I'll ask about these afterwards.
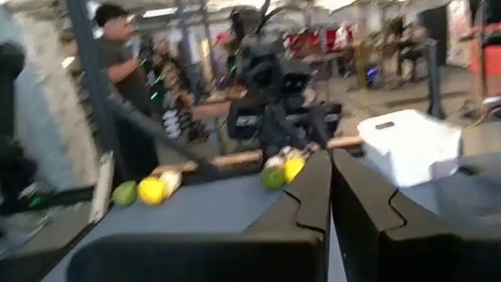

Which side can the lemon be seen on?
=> left
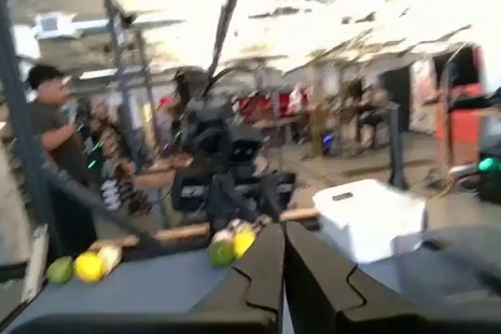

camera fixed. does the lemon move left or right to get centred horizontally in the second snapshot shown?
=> right
